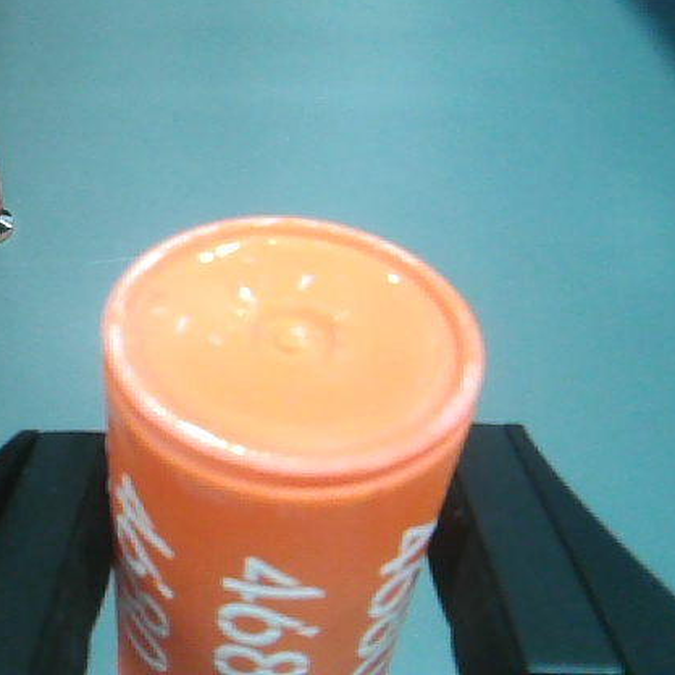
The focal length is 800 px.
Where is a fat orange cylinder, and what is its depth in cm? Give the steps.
Position in the image: (296, 364)
Endpoints: (109, 445), (461, 445)
Apparent size = 461 - 109 = 352 px
True size ≈ 4.6 cm
Depth = focal length × true size / apparent size = 800 × 4.6 / 352 = 10.5 cm
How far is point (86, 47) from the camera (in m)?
1.809
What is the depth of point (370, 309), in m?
0.112
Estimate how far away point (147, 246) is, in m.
1.469
